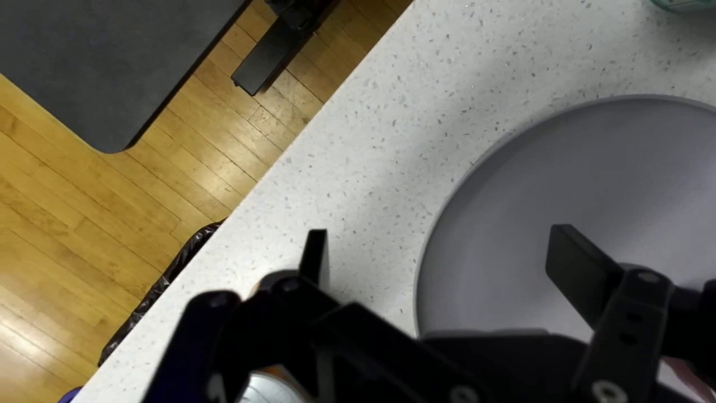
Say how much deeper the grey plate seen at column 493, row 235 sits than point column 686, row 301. about 6.6 inches
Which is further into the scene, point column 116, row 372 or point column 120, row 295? point column 120, row 295
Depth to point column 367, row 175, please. about 10.6 inches
